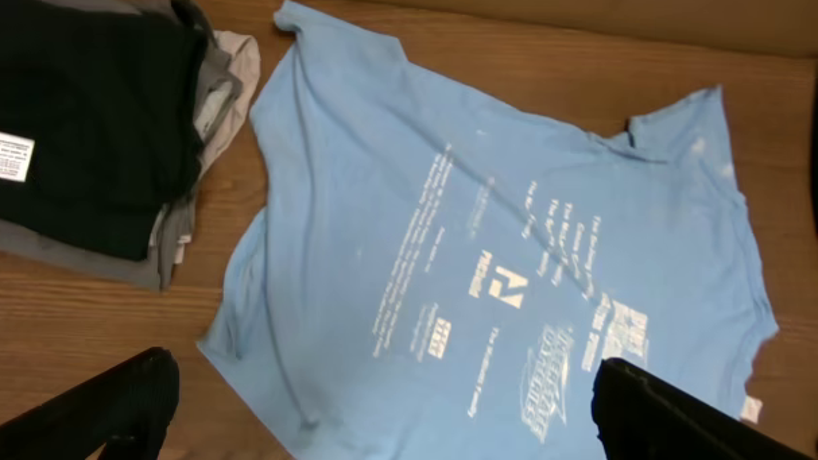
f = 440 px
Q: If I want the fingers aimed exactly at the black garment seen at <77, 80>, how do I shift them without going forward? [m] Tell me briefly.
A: 0.259 m left and 0.016 m up in the tool frame.
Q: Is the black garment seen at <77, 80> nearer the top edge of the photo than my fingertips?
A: Yes.
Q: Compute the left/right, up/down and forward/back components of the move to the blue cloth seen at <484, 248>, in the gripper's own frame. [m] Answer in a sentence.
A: It's 0.114 m right, 0.190 m down and 0.382 m forward in the gripper's frame.
